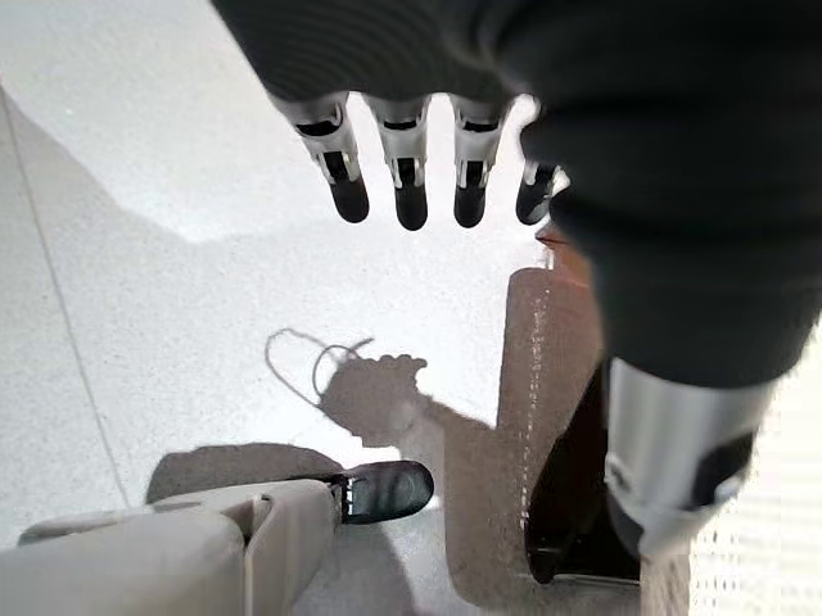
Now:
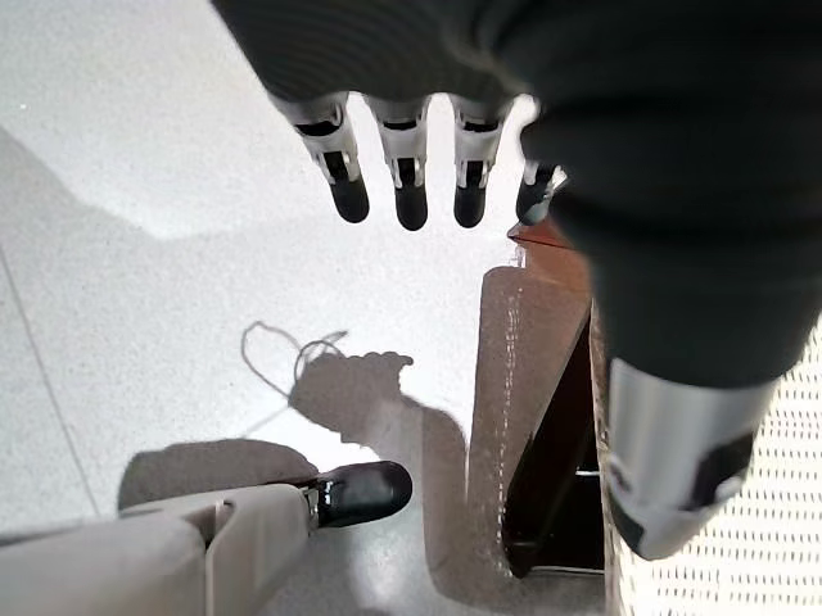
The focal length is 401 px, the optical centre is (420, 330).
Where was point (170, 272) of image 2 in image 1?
[203, 270]
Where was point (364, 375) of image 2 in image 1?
[386, 375]
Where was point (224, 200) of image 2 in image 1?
[255, 202]
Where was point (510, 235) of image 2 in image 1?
[538, 236]
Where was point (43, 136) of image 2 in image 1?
[87, 139]
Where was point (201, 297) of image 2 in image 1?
[231, 294]
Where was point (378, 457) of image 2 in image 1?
[400, 456]
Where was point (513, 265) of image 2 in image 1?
[540, 266]
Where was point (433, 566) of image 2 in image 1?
[453, 568]
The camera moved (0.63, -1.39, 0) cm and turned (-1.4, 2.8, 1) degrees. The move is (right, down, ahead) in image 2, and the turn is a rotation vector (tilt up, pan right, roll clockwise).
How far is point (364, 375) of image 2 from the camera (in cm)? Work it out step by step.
In image 1: (386, 375)
Lens distortion: small
Without the rotation = (386, 375) rotated by (1.4, -2.8, -1) degrees = (367, 366)
Parallax in y = 366 - 375 = -9 px, too small to triangulate
Estimated depth ≈ 54.6 cm
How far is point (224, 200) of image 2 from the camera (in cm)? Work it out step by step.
In image 1: (255, 202)
Lens distortion: small
Without the rotation = (255, 202) rotated by (1.4, -2.8, -1) degrees = (228, 191)
Parallax in y = 191 - 200 = -9 px, too small to triangulate
Estimated depth ≈ 56.6 cm
